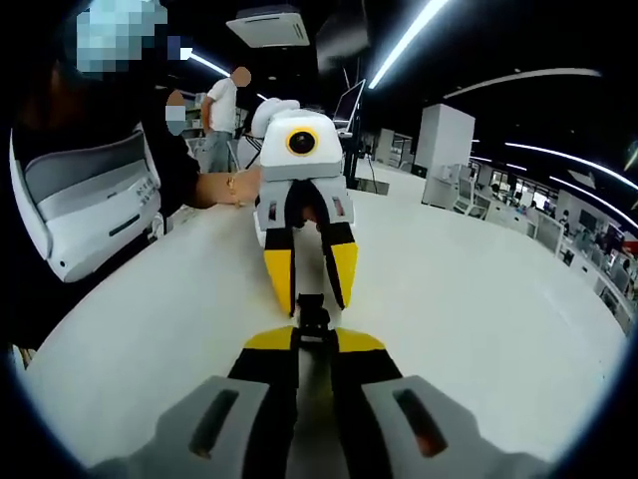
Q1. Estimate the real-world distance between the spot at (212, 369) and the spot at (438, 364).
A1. About 15.6 centimetres

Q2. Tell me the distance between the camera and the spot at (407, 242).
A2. About 31.1 centimetres

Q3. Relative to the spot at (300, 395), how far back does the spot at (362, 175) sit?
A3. About 194.4 centimetres

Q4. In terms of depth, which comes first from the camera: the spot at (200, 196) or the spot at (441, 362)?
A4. The spot at (441, 362)

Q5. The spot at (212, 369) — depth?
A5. About 9.8 centimetres

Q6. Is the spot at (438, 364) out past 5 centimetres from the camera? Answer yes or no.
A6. Yes

